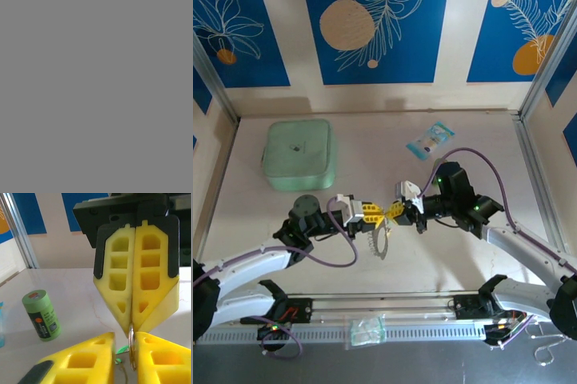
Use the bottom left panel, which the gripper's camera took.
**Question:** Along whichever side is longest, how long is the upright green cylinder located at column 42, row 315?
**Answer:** 11.5 cm

